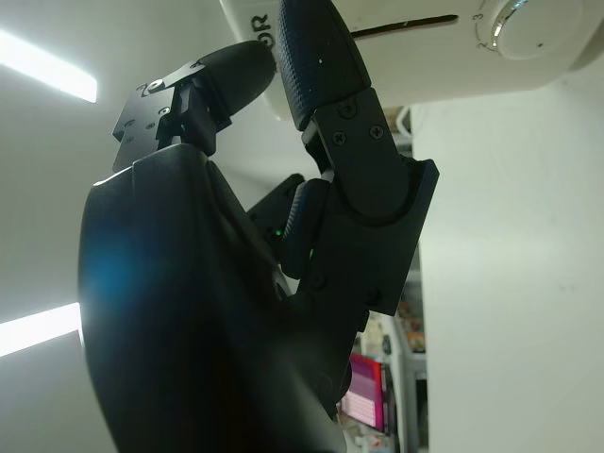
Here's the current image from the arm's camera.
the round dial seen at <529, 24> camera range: 10 centimeters
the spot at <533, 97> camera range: 18 centimeters
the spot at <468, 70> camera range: 13 centimeters
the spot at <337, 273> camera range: 7 centimeters
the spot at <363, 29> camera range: 12 centimeters
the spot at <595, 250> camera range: 14 centimeters
